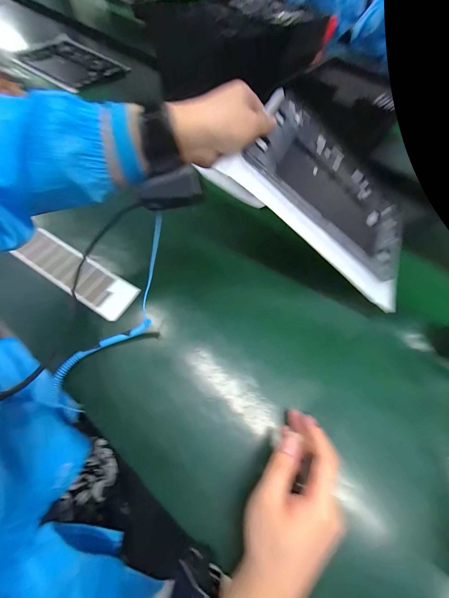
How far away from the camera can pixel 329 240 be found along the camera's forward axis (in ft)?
0.997

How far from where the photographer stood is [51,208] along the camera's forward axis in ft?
0.874

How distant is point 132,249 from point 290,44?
2.345 feet

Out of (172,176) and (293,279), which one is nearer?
(172,176)

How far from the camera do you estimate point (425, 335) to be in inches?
13.11

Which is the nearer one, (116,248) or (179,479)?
(179,479)

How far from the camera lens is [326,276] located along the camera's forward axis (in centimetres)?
37.6

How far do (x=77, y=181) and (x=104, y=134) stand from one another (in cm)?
5.2

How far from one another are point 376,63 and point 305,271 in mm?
1036

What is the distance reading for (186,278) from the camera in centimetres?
38.9

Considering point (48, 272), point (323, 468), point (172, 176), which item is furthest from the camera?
point (48, 272)

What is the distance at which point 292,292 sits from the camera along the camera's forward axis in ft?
1.299

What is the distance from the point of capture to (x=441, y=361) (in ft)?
1.047

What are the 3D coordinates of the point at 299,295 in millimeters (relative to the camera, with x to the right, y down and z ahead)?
(126, -6, 396)

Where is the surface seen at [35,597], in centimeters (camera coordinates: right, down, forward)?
(-12.7, 20.0, 15.7)

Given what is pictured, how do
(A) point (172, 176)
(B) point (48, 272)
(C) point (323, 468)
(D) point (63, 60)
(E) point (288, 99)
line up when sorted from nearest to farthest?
1. (C) point (323, 468)
2. (A) point (172, 176)
3. (E) point (288, 99)
4. (B) point (48, 272)
5. (D) point (63, 60)

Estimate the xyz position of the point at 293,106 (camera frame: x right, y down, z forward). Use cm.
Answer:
(9.7, -27.2, 33.1)

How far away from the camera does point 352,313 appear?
378 millimetres

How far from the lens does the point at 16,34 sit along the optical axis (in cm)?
101.9

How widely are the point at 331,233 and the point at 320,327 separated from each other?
0.546 feet

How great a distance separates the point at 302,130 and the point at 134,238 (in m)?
0.295

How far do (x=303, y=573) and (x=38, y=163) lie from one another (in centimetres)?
42.3

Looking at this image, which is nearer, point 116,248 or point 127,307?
point 127,307
